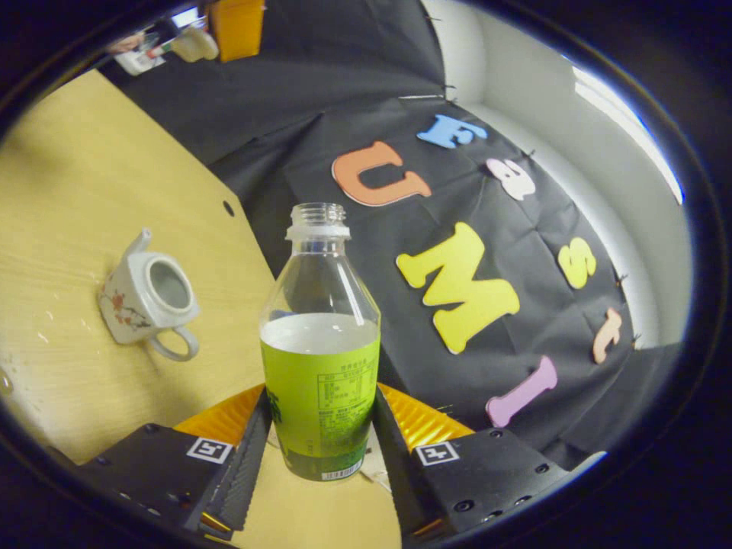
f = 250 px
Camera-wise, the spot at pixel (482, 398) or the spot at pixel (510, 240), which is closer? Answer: spot at pixel (482, 398)
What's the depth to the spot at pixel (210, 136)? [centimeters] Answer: 65.5
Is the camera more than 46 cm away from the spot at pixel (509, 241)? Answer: Yes.
